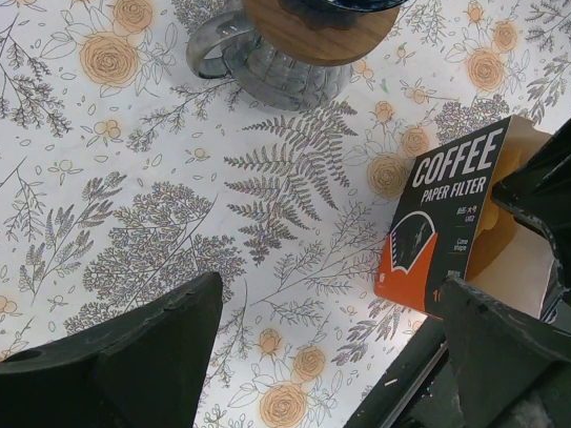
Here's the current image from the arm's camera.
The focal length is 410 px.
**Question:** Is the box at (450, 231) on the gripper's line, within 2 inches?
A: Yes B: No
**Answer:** B

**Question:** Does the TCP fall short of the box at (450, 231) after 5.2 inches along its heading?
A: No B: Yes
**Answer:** A

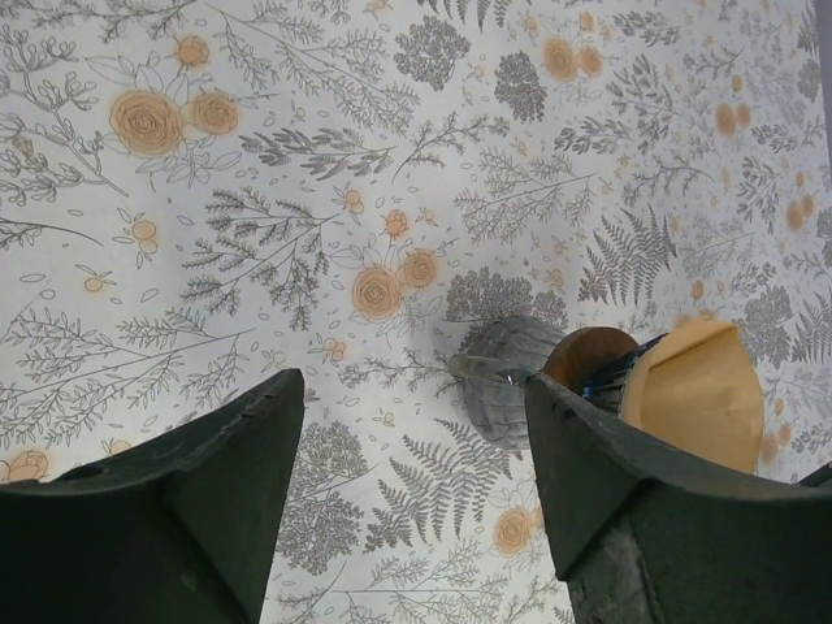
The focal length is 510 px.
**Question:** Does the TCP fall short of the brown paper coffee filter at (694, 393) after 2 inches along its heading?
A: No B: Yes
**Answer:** B

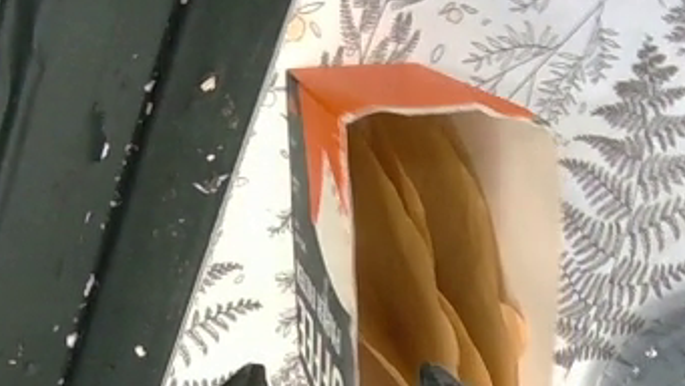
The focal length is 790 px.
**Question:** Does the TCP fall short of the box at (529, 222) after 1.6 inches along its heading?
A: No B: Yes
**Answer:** B

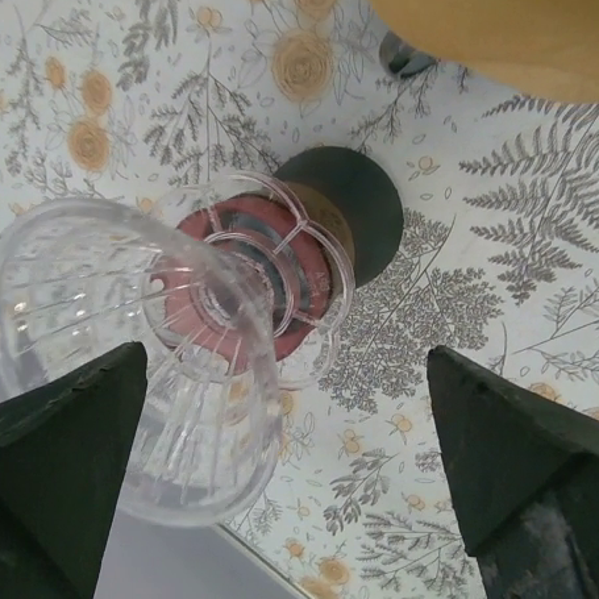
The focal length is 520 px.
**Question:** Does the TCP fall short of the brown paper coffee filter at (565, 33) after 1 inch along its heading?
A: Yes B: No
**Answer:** A

